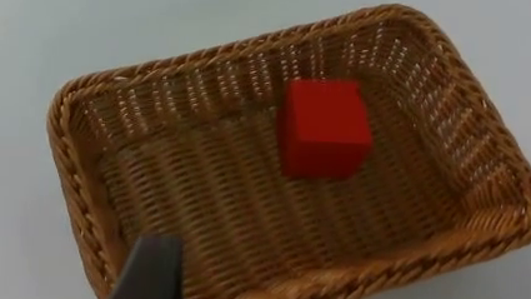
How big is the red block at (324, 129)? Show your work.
Physical size ≈ 6.7 cm
Opposite edges: (324, 80), (324, 177)
Apparent size = 177 - 80 = 97 px
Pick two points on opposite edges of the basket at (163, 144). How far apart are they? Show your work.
Physical size ≈ 29.4 cm
Opposite edges: (76, 240), (490, 102)
Apparent size = √((490 - 76)² + (240 - 102)²) = 436 px
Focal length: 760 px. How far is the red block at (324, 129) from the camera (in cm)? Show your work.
Depth = focal length · physical size / apparent size = 760 · 6.7 / 97 = 52.5 cm
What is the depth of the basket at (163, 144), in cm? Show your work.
Depth = focal length · physical size / apparent size = 760 · 29.4 / 436 = 51.2 cm
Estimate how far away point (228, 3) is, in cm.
62.8
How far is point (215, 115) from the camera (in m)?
0.551
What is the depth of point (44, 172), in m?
0.528
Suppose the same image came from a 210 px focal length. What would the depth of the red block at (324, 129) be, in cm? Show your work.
Depth = focal length · physical size / apparent size = 210 · 6.7 / 97 = 14.5 cm
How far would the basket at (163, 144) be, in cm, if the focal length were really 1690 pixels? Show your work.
Depth = focal length · physical size / apparent size = 1690 · 29.4 / 436 = 114.0 cm
